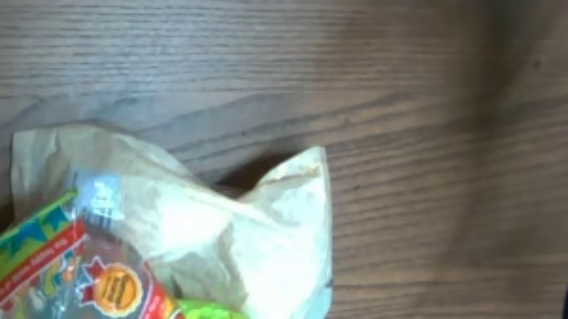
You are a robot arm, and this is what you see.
**Question:** Please compute the straight-line distance between the point at (x=461, y=55) and the point at (x=414, y=125). Measure in centimeters. Reply in plain English.
**Answer:** approx 6.0 cm

**Question:** Please compute the straight-line distance between the point at (x=431, y=133) and the point at (x=504, y=61). Measure in centimeters. Reply in plain English.
**Answer:** approx 7.7 cm

**Question:** Please compute the straight-line distance between the point at (x=497, y=110) and the point at (x=478, y=0). Measure in centimeters. Reply in plain English.
**Answer:** approx 7.7 cm

**Question:** How far is the point at (x=504, y=61) from where the picture was taken? Measure in centimeters. Reply in plain English.
**Answer:** Around 45.6 cm.

